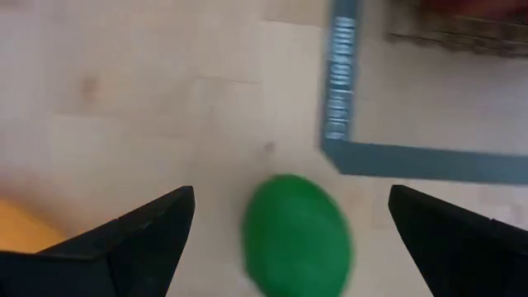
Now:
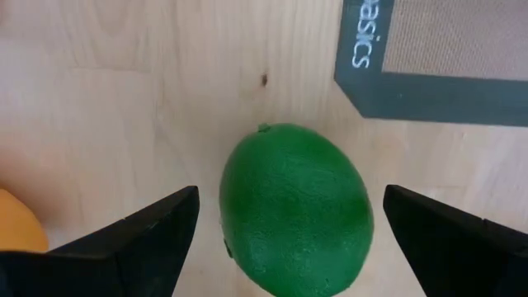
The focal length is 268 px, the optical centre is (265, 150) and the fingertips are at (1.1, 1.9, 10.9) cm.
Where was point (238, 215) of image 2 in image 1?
[254, 241]
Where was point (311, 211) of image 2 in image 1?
[309, 237]
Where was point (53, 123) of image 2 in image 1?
[99, 172]
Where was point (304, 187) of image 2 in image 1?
[304, 219]
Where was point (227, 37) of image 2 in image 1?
[244, 119]
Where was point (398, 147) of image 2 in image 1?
[368, 196]
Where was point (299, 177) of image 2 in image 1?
[300, 212]
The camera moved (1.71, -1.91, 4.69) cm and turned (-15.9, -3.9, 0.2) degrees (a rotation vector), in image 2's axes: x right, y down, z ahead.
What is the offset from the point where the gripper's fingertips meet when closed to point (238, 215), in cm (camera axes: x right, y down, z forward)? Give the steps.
In image 1: (254, 241)
Lens distortion: small
With the camera's turn undone = (254, 241) rotated by (15.9, 3.9, -0.2) degrees = (273, 163)
Shift in y = 163 − 215 = -52 px
Pixels from centre = 163 − 150 = 13 px
Depth = (focal length × move down − pixels from centre × move ahead) / shift = (268 × (-1.91) − 13 × 4.69) / (-52) = (-511.88 − 60.97) / (-52) = -572.85 / (-52) = 11.0 cm
Right of the camera = (x − centre x) × depth / focal length = (238 − 265) × 11.0 / 268 = -1.1 cm
Down from the camera = (y − centre y) × depth / focal length = (215 − 150) × 11.0 / 268 = 2.7 cm
Offset = (right, down, depth) − fingertips = (-1.1, 2.7, 11.0) − (1.1, 1.9, 10.9) = (-2.2, 0.8, 0.1) cm
If I closed now, would that point be between the fingertips? maybe
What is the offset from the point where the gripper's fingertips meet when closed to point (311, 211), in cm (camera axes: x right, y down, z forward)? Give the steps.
In image 1: (309, 237)
Lens distortion: small
With the camera's turn undone = (309, 237) rotated by (15.9, 3.9, -0.2) degrees = (326, 160)
Shift in y = 160 − 211 = -51 px
Pixels from centre = 160 − 150 = 10 px
Depth = (focal length × move down − pixels from centre × move ahead) / shift = (268 × (-1.91) − 10 × 4.69) / (-51) = (-511.88 − 46.9) / (-51) = -558.78 / (-51) = 11.0 cm
Right of the camera = (x − centre x) × depth / focal length = (311 − 265) × 11.0 / 268 = 1.9 cm
Down from the camera = (y − centre y) × depth / focal length = (211 − 150) × 11.0 / 268 = 2.5 cm
Offset = (right, down, depth) − fingertips = (1.9, 2.5, 11.0) − (1.1, 1.9, 10.9) = (0.8, 0.6, 0.1) cm
If I closed now, would that point be between the fingertips? yes
